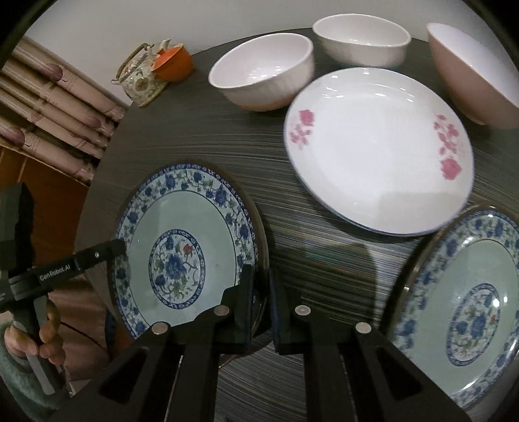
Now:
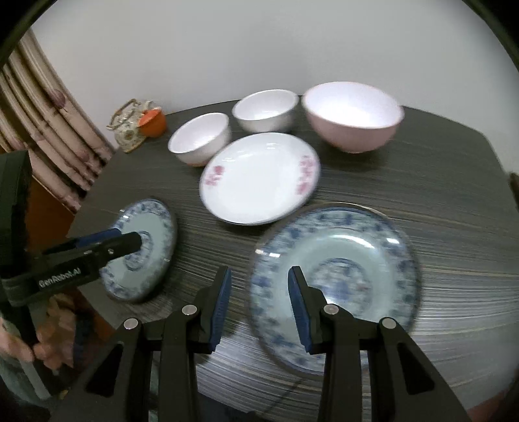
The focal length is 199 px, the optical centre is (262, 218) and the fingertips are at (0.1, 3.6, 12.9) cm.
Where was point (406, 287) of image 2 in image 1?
out of view
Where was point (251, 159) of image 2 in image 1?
[362, 106]
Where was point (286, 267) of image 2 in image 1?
[433, 300]
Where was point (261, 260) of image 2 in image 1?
[413, 296]
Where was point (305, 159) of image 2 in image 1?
[439, 120]
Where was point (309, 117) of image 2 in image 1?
[443, 59]
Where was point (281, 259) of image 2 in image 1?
[431, 289]
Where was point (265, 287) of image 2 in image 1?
[410, 335]
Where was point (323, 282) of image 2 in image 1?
[467, 317]
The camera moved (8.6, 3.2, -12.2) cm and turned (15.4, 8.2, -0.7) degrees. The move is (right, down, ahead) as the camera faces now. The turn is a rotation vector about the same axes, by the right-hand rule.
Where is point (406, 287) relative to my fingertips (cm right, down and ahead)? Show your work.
In image 1: out of view, so can't triangulate
Depth ≈ 15.8 cm
Right of the camera ≈ 15.0 cm
Down from the camera ≈ 7.1 cm
From the fingertips = (right, down, depth) - fingertips = (15.0, 7.1, 15.8) - (0.1, 3.6, 12.9) = (14.9, 3.5, 2.9) cm
Between the fingers? no
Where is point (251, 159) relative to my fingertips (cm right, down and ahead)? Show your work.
In image 1: (362, 106)
Lens distortion: too large to triangulate
Depth ≈ 30.7 cm
Right of the camera ≈ -1.6 cm
Down from the camera ≈ -9.4 cm
From the fingertips = (right, down, depth) - fingertips = (-1.6, -9.4, 30.7) - (0.1, 3.6, 12.9) = (-1.7, -13.0, 17.8) cm
Between the fingers? no
